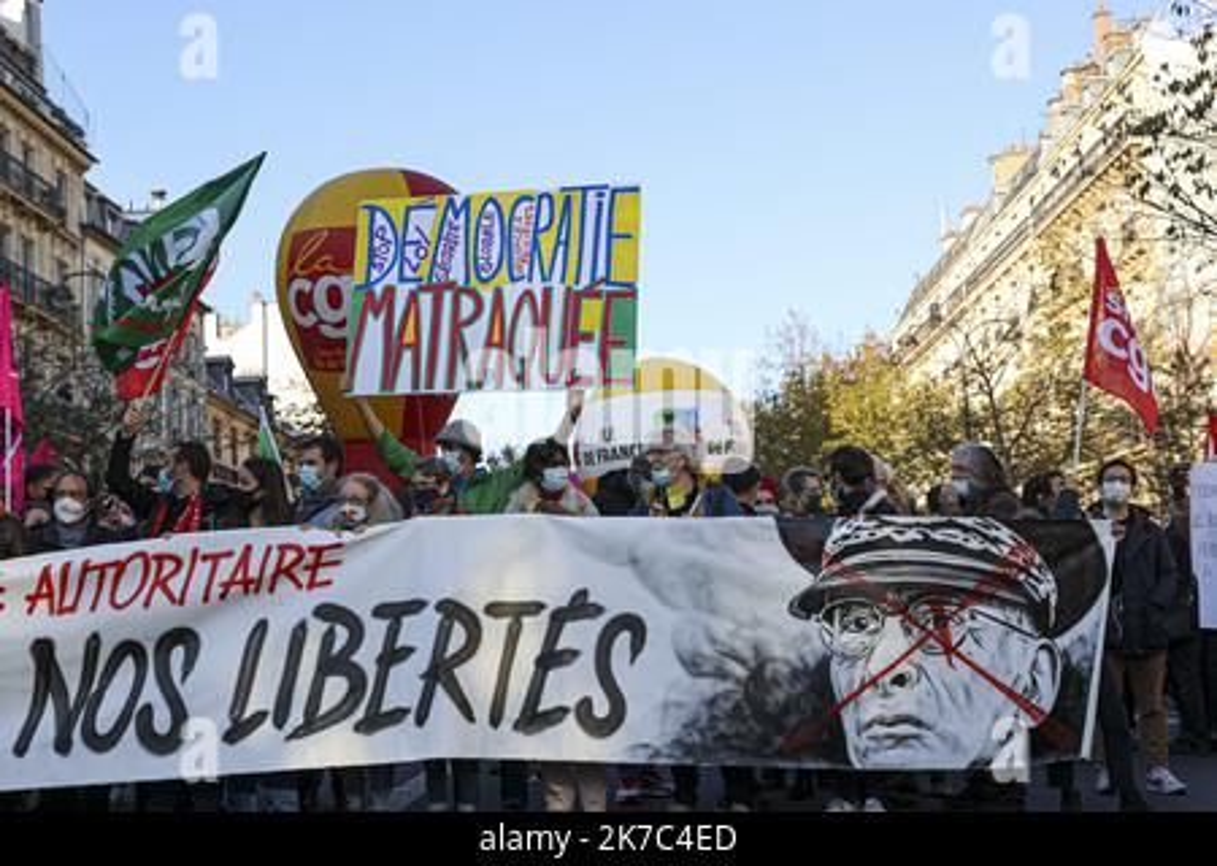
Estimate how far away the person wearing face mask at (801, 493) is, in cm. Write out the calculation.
Opposite edges: (801, 465), (801, 516)
True size ≈ 30.9 cm
Size in the image = 516 − 465 = 51 px
Focal length ≈ 1820 px
Depth = focal length × true size ÷ size in the image = 1820 × 30.9 ÷ 51 = 1102.7 cm
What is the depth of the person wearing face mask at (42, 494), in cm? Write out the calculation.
Opposite edges: (43, 462), (37, 526)
True size ≈ 38.1 cm
Size in the image = √((43 − 37)² + (526 − 462)²) = 64 px
Depth = focal length × true size ÷ size in the image = 1820 × 38.1 ÷ 64 = 1083.5 cm
